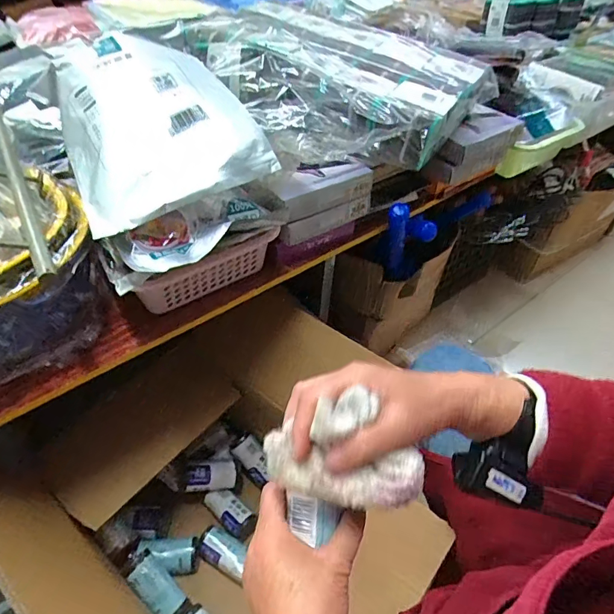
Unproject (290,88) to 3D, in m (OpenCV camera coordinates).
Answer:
(-0.020, -0.274, 0.546)

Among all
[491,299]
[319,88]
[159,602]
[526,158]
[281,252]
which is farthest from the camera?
[491,299]

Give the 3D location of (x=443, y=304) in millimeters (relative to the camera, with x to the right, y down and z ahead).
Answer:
(397, -7, 1266)

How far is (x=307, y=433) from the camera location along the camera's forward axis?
0.305 m

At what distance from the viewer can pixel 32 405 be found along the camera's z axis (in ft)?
1.615

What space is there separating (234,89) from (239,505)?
0.709 meters

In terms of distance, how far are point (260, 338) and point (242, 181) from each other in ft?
1.086

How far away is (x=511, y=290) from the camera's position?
4.259 ft

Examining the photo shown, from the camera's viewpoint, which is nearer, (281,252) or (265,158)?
(265,158)

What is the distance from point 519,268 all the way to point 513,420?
103.0 cm

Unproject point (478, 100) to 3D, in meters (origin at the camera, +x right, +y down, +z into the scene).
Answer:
(0.278, -0.333, 0.701)

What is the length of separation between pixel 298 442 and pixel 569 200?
1.081 m

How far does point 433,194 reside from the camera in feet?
2.545

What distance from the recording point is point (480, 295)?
1.271 metres

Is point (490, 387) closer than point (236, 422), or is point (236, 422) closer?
point (490, 387)

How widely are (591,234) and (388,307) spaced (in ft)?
2.317

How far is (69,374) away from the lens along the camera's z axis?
0.506 m

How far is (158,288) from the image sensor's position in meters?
0.536

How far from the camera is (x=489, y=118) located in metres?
0.741

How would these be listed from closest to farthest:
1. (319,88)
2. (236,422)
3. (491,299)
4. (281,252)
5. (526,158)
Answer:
(319,88) < (281,252) < (526,158) < (236,422) < (491,299)

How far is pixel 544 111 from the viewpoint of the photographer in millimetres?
845

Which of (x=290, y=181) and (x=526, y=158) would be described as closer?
(x=290, y=181)

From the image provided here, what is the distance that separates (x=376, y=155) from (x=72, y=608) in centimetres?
65.1
